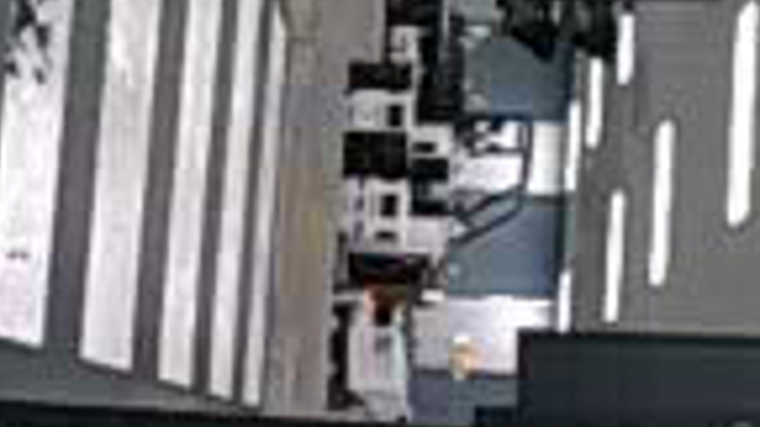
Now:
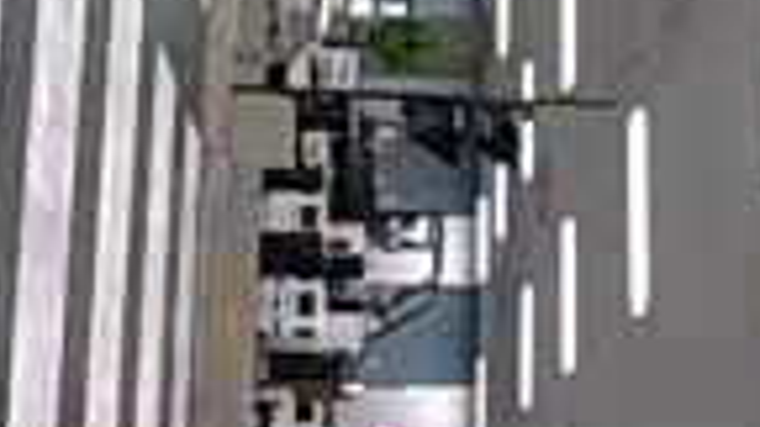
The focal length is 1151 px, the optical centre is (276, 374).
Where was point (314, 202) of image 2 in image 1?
[400, 101]
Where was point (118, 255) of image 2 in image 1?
[200, 143]
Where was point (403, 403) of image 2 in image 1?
[484, 313]
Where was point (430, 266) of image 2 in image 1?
[517, 172]
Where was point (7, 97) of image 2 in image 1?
out of view
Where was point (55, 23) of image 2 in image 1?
out of view
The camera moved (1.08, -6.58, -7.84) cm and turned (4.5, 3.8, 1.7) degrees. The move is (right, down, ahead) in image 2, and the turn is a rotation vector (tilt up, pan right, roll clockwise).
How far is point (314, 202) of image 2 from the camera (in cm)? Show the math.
In image 1: (400, 101)
Lens distortion: small
Corrected for the turn = (400, 101) rotated by (-4.5, -3.8, -1.7) degrees = (315, 194)
Shift in y = 194 - 202 = -8 px, too small to triangulate
Depth ~ 811.4 cm
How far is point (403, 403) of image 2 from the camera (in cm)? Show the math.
In image 1: (484, 313)
Lens distortion: small
Corrected for the turn = (484, 313) rotated by (-4.5, -3.8, -1.7) degrees = (405, 399)
Shift in y = 399 - 403 = -4 px, too small to triangulate
Depth ~ 825.1 cm
